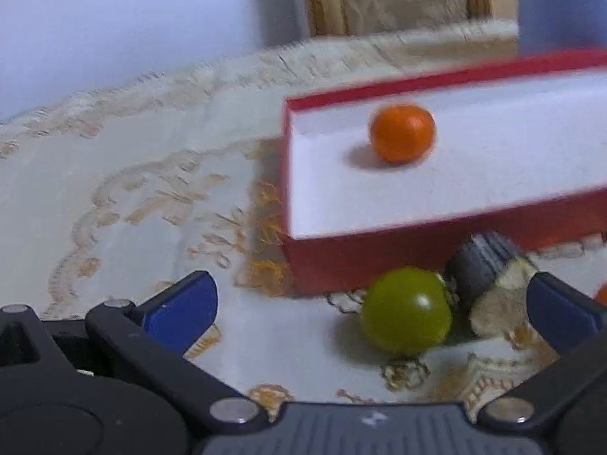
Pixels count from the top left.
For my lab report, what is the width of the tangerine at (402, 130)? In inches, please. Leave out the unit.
1.7
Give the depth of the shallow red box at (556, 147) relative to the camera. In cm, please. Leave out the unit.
31.4
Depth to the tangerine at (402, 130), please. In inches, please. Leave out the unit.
11.9
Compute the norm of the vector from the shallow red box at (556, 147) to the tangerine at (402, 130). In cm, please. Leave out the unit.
11.1
